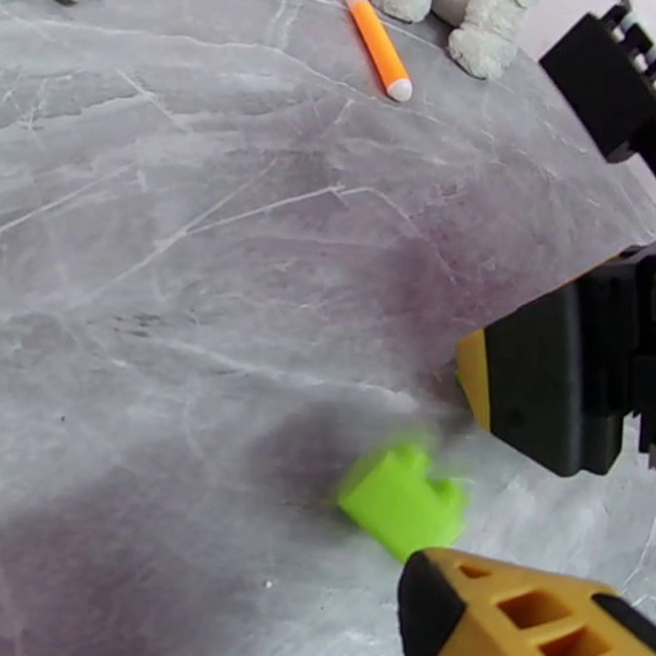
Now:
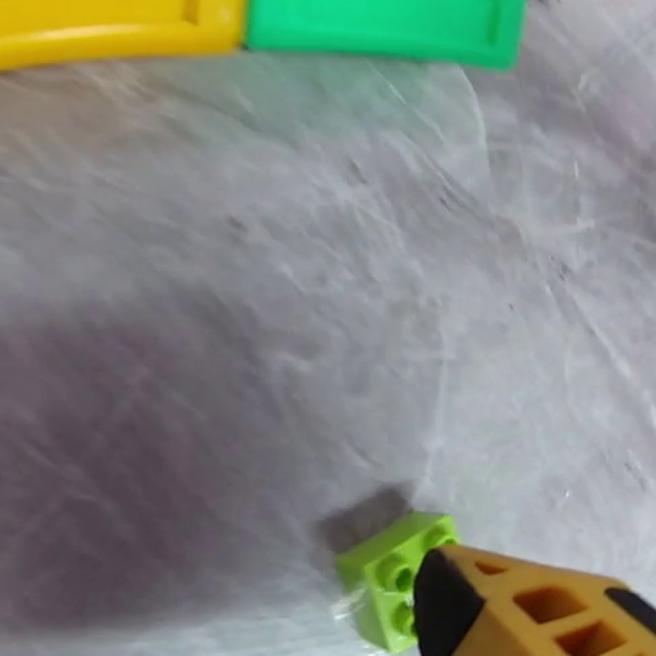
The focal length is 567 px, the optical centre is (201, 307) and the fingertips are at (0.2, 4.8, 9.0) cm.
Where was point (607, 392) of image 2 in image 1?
[283, 428]
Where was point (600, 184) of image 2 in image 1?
[190, 174]
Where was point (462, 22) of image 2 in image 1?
out of view
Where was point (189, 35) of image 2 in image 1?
out of view
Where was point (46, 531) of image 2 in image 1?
out of view
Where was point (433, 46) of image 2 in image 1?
out of view
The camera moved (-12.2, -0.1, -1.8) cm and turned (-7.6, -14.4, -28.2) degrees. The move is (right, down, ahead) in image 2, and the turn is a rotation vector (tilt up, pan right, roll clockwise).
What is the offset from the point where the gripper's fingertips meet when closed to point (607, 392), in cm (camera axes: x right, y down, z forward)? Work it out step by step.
Same point in image 1: (283, 428)
Lens distortion: too large to triangulate
Depth by eye ≈ 19.1 cm
Right of the camera ≈ 17.5 cm
Down from the camera ≈ 3.6 cm
From the fingertips = (right, down, depth) - fingertips = (17.5, 3.6, 19.1) - (0.2, 4.8, 9.0) = (17.3, -1.2, 10.1) cm
Would closing now pinch that exact spot? no
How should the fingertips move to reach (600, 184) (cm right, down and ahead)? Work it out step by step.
Same point in image 1: (190, 174)
Lens distortion: too large to triangulate
Depth by eye ≈ 22.2 cm
Right of the camera ≈ 20.1 cm
Down from the camera ≈ -6.2 cm
From the fingertips = (right, down, depth) - fingertips = (20.1, -6.2, 22.2) - (0.2, 4.8, 9.0) = (19.9, -11.0, 13.2) cm
Would closing now pinch that exact spot? no
